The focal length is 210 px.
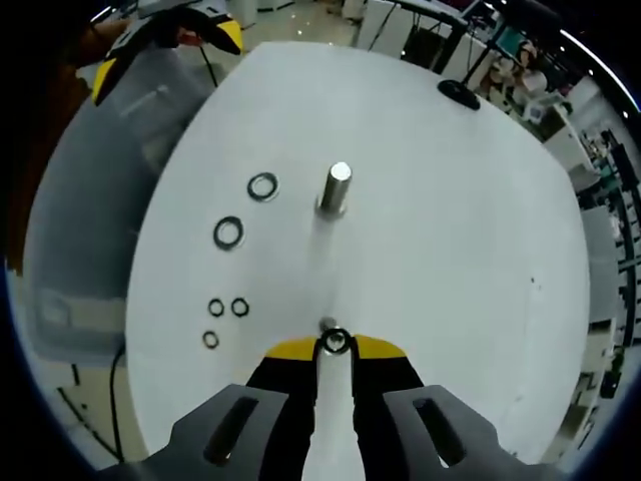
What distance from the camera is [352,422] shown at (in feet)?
0.530

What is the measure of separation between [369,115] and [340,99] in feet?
0.169

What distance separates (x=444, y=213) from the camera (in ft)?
0.758

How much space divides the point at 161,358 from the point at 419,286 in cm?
29.3

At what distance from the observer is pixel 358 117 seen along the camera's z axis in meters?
0.255

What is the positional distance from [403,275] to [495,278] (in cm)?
15.0

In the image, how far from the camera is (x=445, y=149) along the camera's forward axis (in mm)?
262

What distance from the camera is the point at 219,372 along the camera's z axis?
0.161 metres

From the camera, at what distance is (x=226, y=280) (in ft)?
0.609

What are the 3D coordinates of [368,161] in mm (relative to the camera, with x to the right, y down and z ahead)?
(47, -98, 236)

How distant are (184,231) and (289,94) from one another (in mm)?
240

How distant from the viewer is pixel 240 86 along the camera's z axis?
255mm

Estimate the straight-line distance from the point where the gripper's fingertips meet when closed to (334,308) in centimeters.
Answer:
6.5

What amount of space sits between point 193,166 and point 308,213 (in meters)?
0.160

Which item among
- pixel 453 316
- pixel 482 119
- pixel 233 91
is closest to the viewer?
pixel 453 316

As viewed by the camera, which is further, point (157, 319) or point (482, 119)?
point (482, 119)

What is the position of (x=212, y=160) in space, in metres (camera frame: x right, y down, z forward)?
(-0.140, -0.102, 0.215)

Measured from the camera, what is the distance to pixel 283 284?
7.53 inches

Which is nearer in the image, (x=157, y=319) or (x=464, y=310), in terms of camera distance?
(x=157, y=319)

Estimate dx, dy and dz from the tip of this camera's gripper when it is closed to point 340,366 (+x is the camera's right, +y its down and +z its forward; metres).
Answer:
(0.007, 0.052, 0.051)

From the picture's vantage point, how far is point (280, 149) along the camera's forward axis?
8.95 inches

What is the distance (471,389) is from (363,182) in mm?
298

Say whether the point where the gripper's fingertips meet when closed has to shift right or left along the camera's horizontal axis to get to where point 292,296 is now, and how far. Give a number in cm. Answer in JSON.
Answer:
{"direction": "left", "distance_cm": 3.7}

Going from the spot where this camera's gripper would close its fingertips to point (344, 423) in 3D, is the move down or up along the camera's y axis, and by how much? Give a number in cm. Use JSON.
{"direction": "down", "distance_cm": 12.1}

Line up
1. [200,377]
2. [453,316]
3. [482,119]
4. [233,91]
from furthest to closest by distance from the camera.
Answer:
[482,119], [233,91], [453,316], [200,377]

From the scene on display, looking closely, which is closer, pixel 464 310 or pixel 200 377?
pixel 200 377

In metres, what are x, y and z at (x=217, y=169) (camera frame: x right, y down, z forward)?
(-0.129, -0.087, 0.213)
